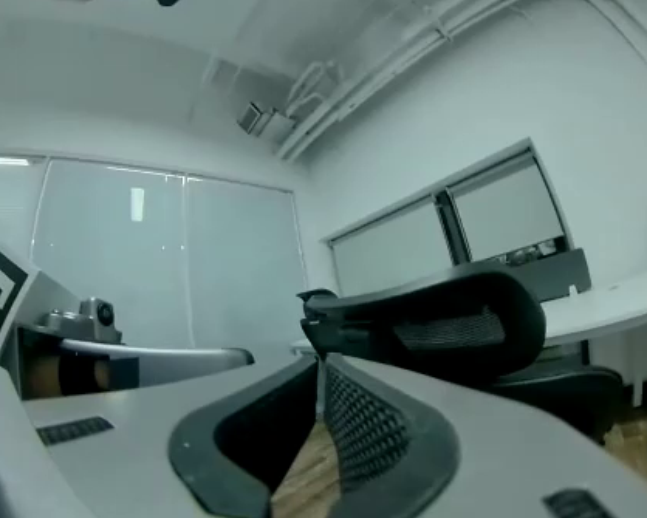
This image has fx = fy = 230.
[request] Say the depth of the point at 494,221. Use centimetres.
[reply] Estimated at 145.0 cm.
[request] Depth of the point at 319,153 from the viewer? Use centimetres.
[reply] Roughly 261.6 cm from the viewpoint.
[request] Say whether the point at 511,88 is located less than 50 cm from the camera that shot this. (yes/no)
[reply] No
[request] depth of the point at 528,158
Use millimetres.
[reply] I'd say 1216 mm.
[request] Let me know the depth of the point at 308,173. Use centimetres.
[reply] 276.7 cm.
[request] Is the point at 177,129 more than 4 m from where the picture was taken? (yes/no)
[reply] No
